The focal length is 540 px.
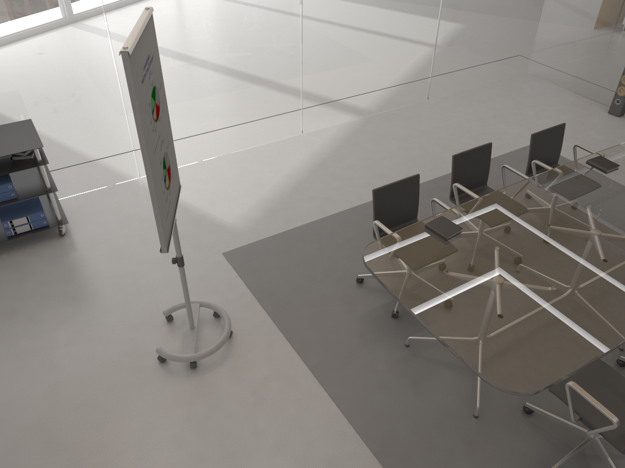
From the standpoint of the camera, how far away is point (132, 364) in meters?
3.54

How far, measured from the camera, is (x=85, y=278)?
420cm

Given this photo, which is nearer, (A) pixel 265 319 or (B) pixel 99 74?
(A) pixel 265 319

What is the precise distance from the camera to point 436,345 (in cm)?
369

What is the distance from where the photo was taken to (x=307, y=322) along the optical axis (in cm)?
385

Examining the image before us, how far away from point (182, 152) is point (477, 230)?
10.5 ft

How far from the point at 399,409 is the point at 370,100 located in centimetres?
415

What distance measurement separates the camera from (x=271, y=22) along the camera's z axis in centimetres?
525

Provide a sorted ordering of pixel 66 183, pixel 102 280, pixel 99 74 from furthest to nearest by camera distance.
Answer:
pixel 66 183, pixel 99 74, pixel 102 280

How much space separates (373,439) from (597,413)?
1.19m

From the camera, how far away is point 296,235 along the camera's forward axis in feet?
15.3

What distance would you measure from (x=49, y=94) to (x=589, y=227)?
4.29m

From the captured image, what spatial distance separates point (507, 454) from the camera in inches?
120

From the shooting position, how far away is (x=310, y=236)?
4648 millimetres

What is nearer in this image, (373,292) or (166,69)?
(373,292)

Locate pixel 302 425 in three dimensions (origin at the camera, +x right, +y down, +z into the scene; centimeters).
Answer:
(-6, 113, 320)

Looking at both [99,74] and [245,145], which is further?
[245,145]

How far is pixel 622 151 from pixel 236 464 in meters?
3.81

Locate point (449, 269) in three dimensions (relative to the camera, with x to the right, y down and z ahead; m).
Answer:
(0.82, 0.21, 3.22)

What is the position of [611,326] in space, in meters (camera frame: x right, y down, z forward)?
(1.59, 0.49, 2.87)

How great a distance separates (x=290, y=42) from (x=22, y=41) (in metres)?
2.43

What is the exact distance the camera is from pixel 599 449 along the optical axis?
297cm

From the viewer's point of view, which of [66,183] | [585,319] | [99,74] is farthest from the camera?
[66,183]
